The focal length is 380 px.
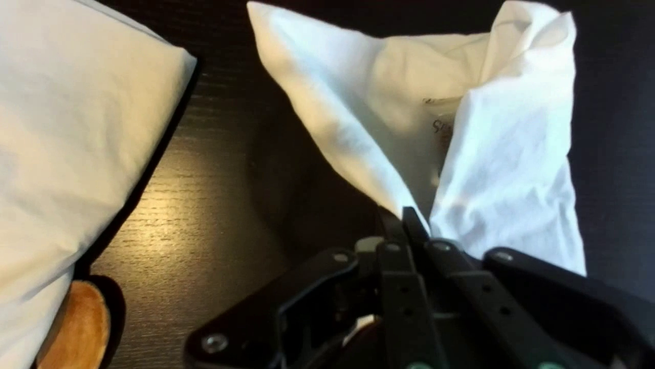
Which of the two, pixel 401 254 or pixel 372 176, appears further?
pixel 372 176

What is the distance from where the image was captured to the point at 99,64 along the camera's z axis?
0.833 feet

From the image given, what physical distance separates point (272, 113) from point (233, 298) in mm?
139

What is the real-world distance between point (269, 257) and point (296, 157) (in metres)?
0.076

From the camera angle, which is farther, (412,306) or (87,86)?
(87,86)

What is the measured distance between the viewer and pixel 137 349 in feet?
0.886

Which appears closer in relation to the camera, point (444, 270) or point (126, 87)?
point (444, 270)

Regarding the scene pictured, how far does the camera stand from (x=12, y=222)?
24.1cm

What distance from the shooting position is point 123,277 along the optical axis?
0.270m

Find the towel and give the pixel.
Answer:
(511, 154)

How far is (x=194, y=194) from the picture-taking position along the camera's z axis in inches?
10.75

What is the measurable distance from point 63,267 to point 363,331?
24.1 centimetres

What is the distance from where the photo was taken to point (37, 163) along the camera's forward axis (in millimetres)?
244

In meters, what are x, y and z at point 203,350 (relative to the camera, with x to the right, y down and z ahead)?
(-0.028, 0.036, 0.083)

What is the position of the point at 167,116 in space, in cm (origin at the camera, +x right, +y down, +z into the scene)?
(-11.3, -4.8, 26.0)

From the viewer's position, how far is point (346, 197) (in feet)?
0.917

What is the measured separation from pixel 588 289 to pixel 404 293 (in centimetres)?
5.3

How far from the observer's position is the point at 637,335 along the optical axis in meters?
0.089
